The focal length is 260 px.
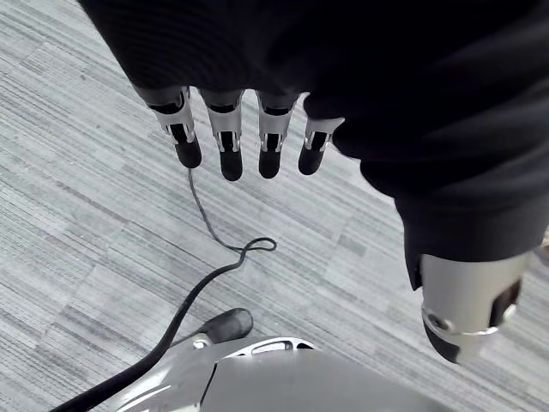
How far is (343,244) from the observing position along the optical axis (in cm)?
64.2

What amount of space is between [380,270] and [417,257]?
0.612 m

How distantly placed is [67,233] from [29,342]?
0.691 feet

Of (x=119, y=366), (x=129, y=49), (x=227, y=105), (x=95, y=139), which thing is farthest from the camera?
(x=95, y=139)

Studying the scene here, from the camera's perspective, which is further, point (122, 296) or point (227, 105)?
point (122, 296)

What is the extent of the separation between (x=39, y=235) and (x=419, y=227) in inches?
27.70

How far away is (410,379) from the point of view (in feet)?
1.874

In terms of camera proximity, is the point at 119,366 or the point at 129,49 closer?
the point at 129,49

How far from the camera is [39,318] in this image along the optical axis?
0.490 m

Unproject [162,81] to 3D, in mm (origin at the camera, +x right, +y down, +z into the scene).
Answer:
(-38, -42, 82)

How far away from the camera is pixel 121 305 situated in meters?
0.520

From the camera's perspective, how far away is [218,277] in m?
0.564

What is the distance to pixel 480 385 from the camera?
1.939ft

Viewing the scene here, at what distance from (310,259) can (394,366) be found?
295 millimetres

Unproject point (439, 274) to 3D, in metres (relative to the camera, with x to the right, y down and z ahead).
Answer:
(0.045, 0.017, 0.075)

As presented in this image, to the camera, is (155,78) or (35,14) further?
(35,14)

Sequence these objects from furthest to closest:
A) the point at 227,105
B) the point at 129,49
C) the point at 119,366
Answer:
the point at 119,366, the point at 227,105, the point at 129,49

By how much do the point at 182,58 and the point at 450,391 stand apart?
2.564 ft

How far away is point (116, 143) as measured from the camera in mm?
610

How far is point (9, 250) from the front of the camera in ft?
1.681

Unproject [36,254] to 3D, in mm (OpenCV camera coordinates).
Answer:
(-491, 80, 519)

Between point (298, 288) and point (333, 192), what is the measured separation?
26.3 cm

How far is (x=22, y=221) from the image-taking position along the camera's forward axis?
53.0 cm
